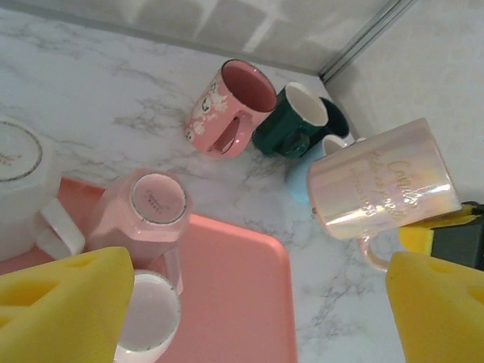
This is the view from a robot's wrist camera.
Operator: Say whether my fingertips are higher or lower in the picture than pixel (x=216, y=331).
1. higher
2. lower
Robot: 1.
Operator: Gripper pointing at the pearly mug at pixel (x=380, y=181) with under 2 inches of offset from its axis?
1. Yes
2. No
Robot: 2.
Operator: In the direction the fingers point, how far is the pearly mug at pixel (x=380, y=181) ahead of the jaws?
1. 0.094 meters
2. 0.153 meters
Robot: 2.
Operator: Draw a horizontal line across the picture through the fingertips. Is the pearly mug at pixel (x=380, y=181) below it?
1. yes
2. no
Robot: 2.
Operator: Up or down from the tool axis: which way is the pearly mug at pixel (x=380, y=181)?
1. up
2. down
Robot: 2.
